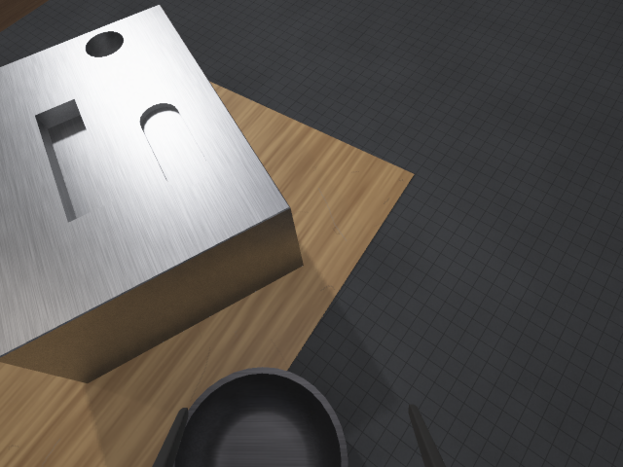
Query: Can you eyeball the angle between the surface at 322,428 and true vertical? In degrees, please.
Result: 43
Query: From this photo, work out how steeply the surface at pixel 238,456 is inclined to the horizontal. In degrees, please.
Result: 0
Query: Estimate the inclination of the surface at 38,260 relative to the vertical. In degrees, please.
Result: 90
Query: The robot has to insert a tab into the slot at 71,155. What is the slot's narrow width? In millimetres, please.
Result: 23
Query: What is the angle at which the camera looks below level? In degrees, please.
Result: 62
